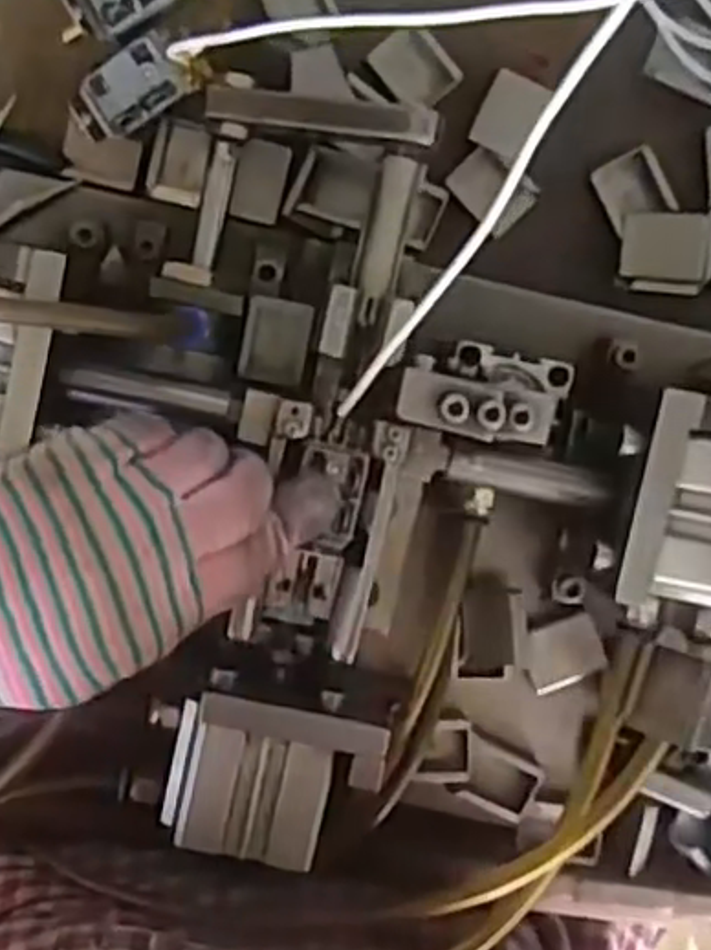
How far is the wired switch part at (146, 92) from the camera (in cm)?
38.2
